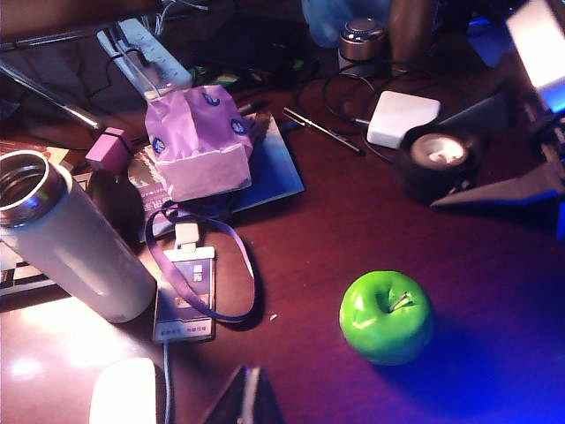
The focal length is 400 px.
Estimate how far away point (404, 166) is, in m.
0.325
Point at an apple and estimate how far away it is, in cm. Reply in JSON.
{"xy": [385, 311], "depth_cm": 33.7}
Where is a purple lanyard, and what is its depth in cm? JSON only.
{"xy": [169, 209], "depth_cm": 48.0}
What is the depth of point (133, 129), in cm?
59.5
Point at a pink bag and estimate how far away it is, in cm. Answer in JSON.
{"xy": [197, 128], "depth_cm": 44.6}
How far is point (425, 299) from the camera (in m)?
0.343
